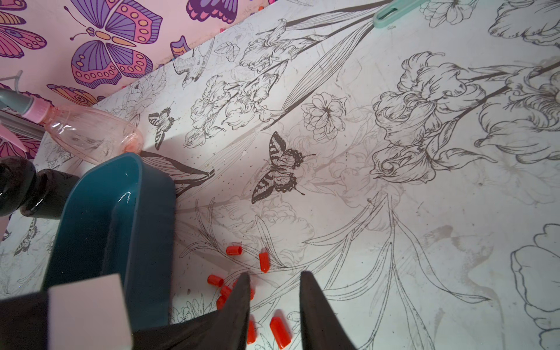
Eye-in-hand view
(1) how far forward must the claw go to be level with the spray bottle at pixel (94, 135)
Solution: approx. 0.243 m
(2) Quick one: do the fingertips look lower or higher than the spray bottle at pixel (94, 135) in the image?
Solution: lower
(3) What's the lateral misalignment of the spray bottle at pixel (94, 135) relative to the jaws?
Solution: 0.294 m left
